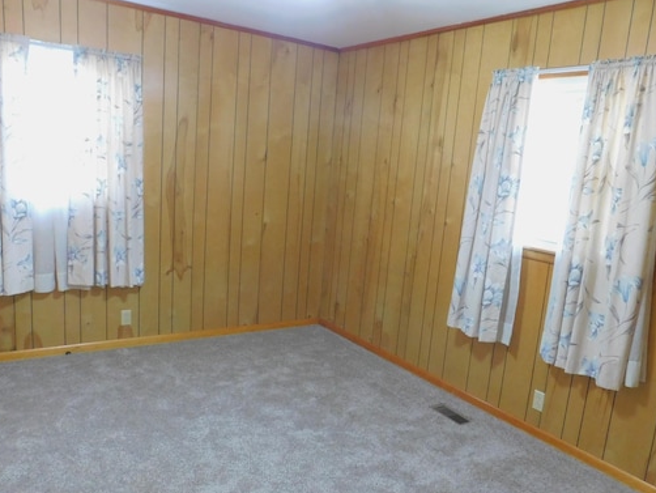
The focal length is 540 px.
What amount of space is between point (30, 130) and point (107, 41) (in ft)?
2.42

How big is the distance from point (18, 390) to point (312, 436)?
168cm

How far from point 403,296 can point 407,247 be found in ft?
1.14

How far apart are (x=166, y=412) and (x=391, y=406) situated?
4.16 ft

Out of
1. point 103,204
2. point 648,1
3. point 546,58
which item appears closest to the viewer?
point 648,1

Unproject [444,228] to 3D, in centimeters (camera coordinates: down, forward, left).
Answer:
(-12, 349, -76)

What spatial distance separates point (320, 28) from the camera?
3812mm

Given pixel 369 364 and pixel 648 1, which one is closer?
pixel 648 1

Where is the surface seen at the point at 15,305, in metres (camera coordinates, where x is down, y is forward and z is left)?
(0.37, 3.48, 1.95)

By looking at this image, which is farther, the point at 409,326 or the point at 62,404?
the point at 409,326

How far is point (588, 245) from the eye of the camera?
2.54m

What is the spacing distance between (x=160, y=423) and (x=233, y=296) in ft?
5.21

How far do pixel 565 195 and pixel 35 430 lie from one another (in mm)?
2936

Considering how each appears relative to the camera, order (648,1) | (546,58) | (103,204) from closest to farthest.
(648,1)
(546,58)
(103,204)

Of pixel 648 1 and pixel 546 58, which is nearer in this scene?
pixel 648 1

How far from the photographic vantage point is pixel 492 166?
9.95ft

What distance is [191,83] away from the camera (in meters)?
3.88

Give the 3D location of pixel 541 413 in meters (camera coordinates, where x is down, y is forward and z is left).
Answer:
(0.92, 2.87, -1.17)

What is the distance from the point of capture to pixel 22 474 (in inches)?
90.1

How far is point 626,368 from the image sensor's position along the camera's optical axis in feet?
7.83

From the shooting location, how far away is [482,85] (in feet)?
10.6

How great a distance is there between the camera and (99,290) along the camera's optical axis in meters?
3.75

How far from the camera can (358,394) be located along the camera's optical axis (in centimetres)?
330
